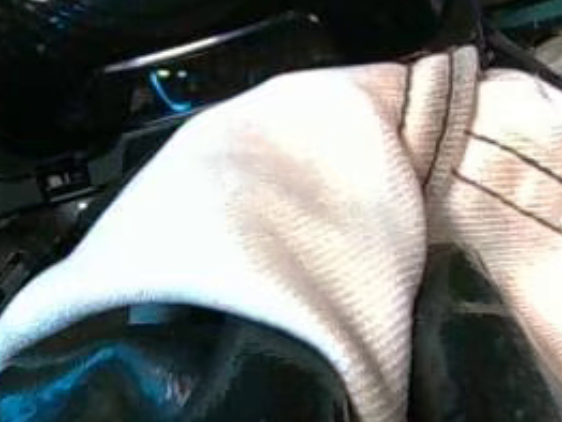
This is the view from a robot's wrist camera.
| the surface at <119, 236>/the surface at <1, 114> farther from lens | the surface at <1, 114> |
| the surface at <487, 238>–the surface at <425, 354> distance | 34 mm |
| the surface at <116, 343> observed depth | 86 mm |
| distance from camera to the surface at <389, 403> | 72 mm |
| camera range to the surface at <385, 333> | 76 mm |
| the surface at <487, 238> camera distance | 104 mm |
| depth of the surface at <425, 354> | 74 mm |
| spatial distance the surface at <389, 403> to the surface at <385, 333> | 6 mm |
